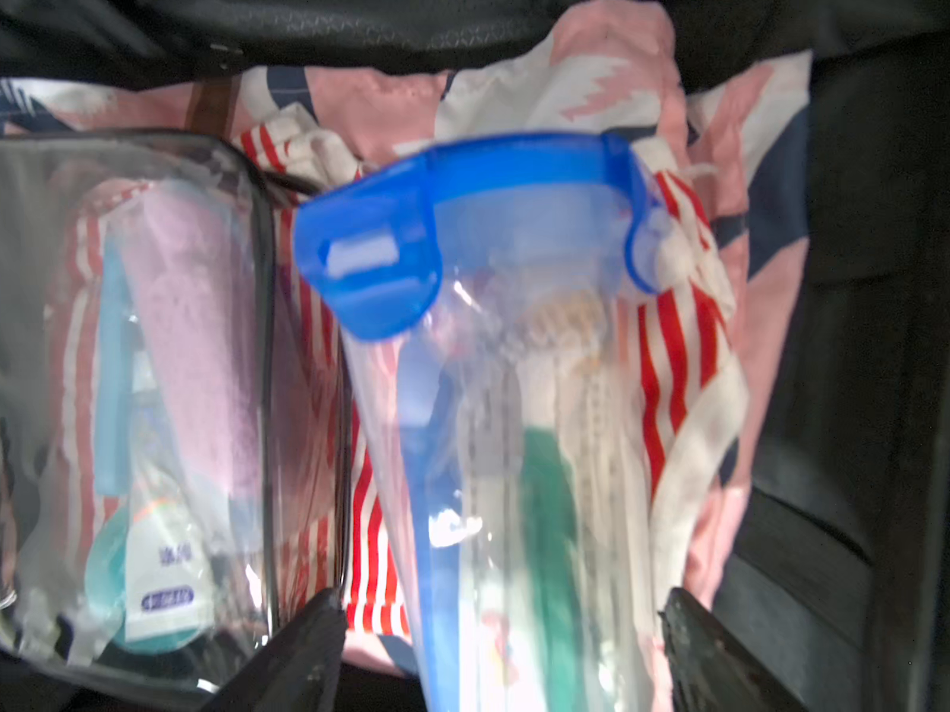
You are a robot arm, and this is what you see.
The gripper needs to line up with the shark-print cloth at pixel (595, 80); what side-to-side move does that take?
Right 0.032 m
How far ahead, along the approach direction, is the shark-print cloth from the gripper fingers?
Approximately 0.084 m
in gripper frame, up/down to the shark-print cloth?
Up 0.109 m
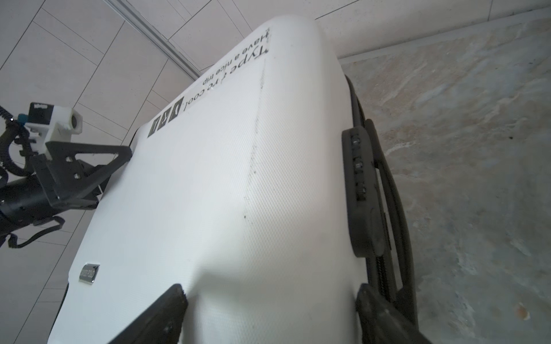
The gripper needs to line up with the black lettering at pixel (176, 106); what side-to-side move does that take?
Left 0.101 m
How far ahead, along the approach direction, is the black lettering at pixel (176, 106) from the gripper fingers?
Approximately 0.182 m
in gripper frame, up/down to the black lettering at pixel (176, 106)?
Up 0.063 m
